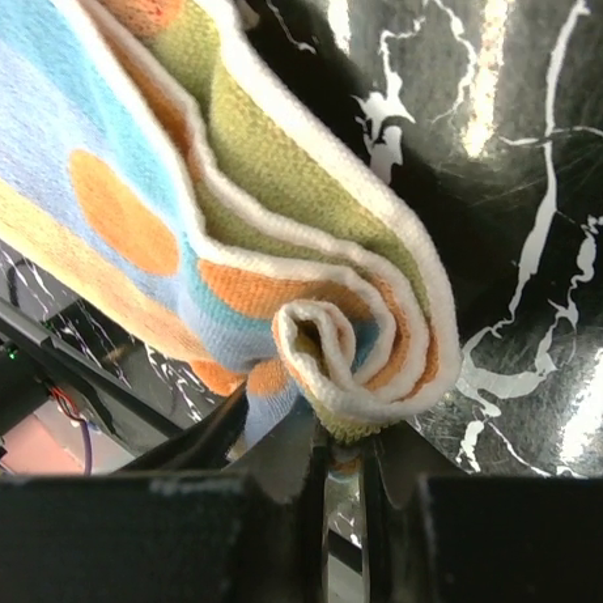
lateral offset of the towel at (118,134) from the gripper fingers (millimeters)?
54 mm left
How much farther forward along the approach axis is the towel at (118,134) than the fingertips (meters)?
0.030 m
